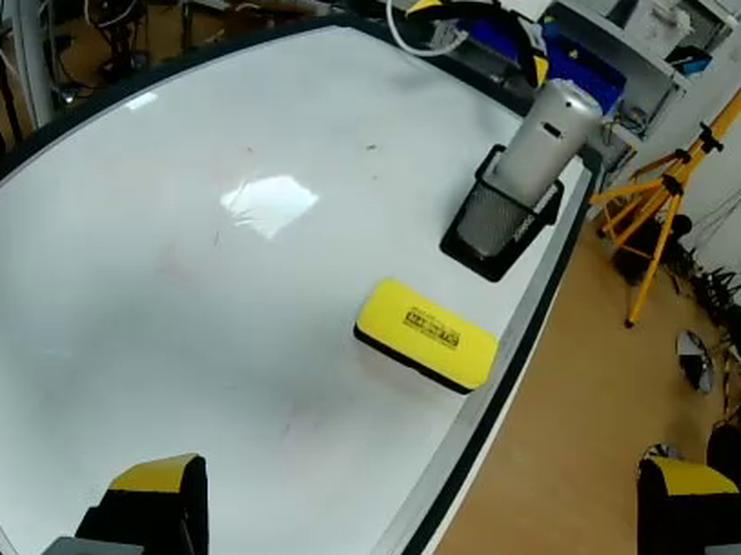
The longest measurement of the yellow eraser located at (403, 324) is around 0.11 meters.
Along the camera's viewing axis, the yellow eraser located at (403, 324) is 0.29 meters out.
